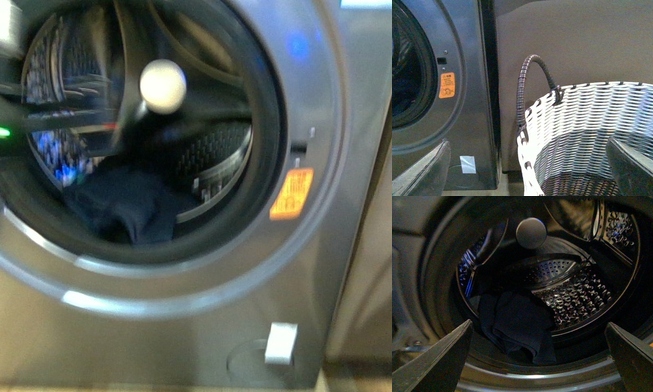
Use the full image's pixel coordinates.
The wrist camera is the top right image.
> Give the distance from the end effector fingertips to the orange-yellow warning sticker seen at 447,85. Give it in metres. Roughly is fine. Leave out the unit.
0.36
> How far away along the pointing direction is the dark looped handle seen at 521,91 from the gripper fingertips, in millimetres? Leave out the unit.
142
